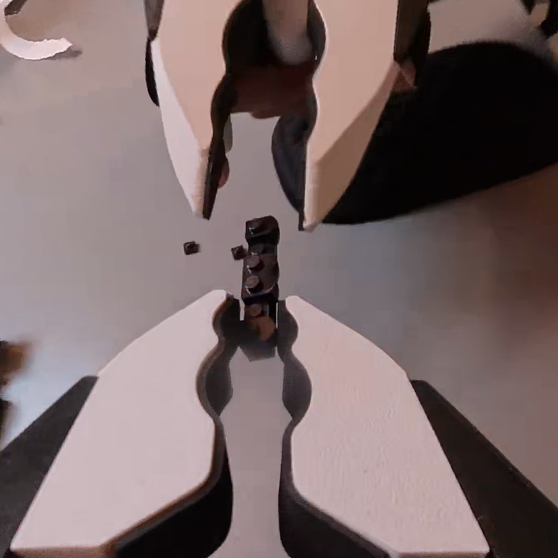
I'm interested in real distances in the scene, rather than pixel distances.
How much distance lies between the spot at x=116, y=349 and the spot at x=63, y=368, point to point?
I get 3.4 cm.
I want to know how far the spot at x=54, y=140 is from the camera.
Roughly 43.0 cm.
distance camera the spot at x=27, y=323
I'd estimate 29.4 cm.
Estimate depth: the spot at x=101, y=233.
Somewhere near 33.6 cm.
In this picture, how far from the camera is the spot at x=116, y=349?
Looks like 26.7 cm.
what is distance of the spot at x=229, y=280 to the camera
Somewhere near 28.3 cm.
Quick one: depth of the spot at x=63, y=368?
It's roughly 26.5 cm from the lens.
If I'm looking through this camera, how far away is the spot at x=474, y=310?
Looks like 23.8 cm.
